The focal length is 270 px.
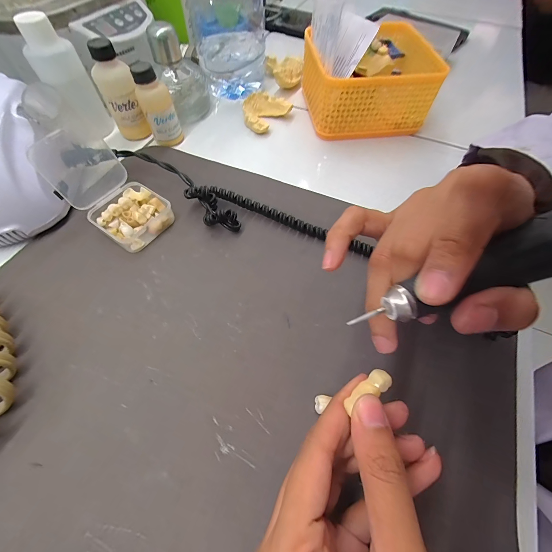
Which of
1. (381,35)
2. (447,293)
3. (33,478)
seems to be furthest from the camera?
(381,35)

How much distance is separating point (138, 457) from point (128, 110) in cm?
31.6

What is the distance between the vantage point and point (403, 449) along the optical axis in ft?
0.420

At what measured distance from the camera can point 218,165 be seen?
295 mm

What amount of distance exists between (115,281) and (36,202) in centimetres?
9.5

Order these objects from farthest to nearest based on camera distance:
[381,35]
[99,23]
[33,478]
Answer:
[381,35], [99,23], [33,478]

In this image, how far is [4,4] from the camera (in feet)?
0.995

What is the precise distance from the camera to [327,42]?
0.267 m

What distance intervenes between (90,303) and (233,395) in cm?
12.9

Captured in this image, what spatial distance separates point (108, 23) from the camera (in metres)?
0.290

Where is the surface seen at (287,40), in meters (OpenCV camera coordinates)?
(0.020, -0.403, 0.463)

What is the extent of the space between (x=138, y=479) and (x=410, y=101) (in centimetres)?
39.3

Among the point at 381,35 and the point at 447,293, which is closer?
the point at 447,293

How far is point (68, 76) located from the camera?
269 mm

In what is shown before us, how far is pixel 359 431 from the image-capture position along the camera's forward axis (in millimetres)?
116

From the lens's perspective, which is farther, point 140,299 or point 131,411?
point 140,299

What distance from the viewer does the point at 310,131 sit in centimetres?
32.4

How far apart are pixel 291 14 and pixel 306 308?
0.550 meters

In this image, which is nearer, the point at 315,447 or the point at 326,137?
the point at 315,447

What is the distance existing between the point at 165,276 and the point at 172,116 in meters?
0.185

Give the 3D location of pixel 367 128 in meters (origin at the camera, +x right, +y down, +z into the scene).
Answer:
(0.104, -0.167, 0.307)

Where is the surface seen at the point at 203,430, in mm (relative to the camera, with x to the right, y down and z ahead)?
(-43, 93, 163)

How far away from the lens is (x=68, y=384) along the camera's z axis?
0.177 m
